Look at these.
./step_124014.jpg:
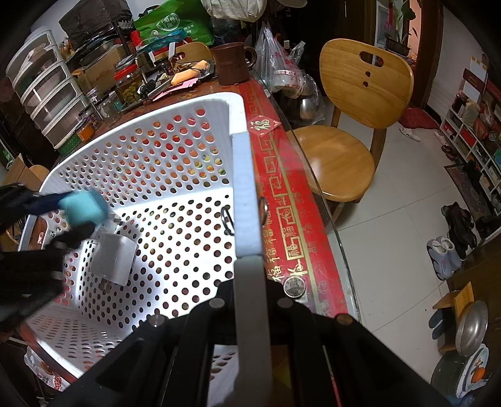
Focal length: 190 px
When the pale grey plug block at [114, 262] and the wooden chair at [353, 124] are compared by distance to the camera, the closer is the pale grey plug block.
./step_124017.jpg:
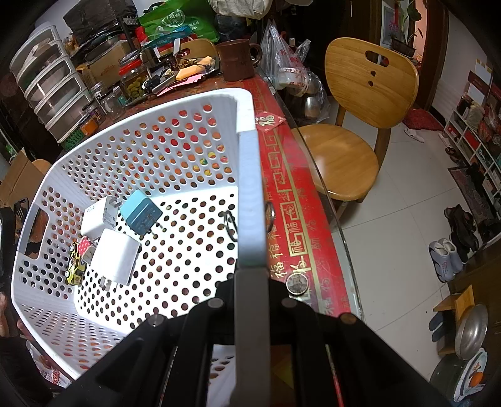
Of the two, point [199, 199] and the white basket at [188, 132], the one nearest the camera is the white basket at [188, 132].
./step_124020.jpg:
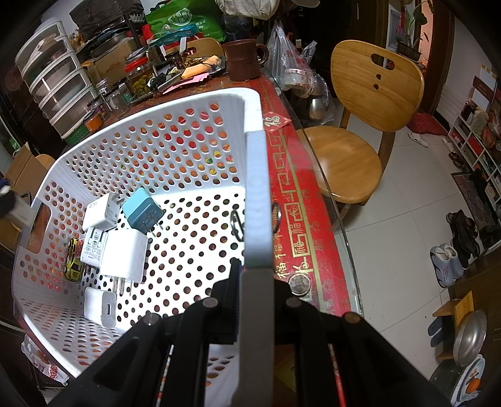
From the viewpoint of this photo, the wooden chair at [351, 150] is 0.724 m away.
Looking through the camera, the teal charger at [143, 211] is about 0.202 m away.
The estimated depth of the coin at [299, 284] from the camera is 0.172 m.
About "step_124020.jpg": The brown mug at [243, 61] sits 0.385 m from the camera.
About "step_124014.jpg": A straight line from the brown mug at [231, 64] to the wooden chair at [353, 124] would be 1.371 m long.
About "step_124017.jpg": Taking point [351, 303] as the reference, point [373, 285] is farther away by 0.629 m.
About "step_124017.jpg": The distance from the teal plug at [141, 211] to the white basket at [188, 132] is 0.107 m.
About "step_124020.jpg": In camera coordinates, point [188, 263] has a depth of 0.193 m.
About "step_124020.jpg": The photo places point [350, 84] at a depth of 0.586 m.
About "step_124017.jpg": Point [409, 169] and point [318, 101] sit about 1.008 m from each other.
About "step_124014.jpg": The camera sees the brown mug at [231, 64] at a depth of 0.385 m.
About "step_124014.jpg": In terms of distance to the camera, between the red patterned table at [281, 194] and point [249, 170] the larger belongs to the red patterned table at [281, 194].
